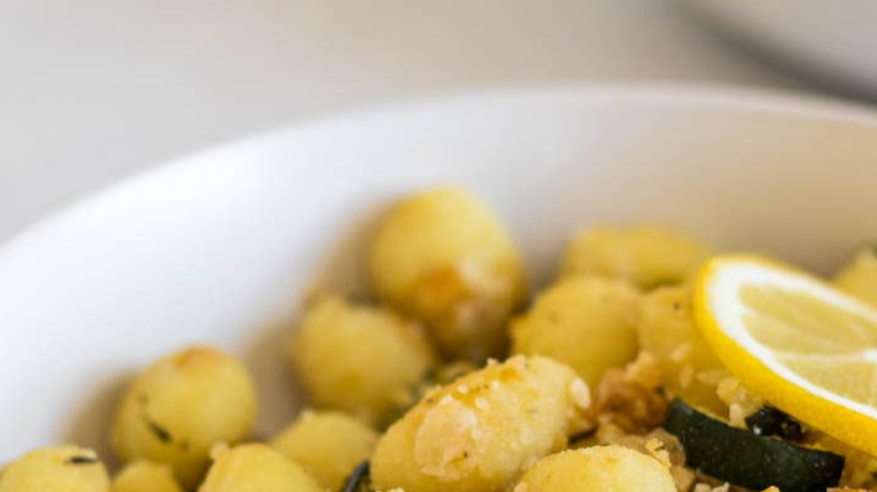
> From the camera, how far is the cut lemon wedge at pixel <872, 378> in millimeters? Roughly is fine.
381 mm.
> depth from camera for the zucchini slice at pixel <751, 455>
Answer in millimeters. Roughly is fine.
367 mm.
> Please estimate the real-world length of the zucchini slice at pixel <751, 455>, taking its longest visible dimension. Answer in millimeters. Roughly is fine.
24 mm.
